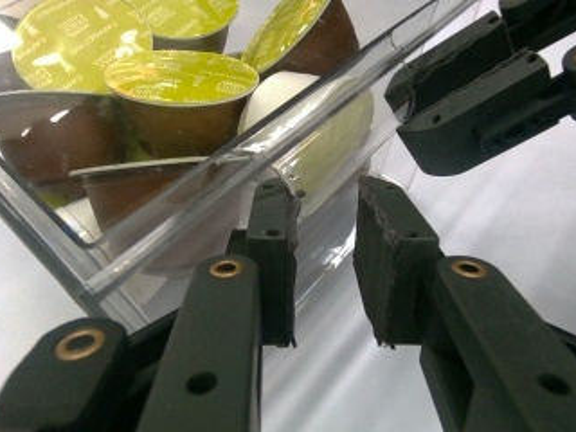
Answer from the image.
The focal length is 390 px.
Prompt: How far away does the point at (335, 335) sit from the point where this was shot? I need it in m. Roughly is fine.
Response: 0.17 m.

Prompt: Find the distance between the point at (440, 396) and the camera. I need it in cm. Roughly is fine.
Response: 7 cm.

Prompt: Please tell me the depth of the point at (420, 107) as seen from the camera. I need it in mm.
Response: 127 mm.

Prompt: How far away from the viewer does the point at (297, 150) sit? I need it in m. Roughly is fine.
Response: 0.11 m.

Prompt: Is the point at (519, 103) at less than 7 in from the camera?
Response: Yes.

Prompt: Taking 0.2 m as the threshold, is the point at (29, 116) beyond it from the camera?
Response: No.

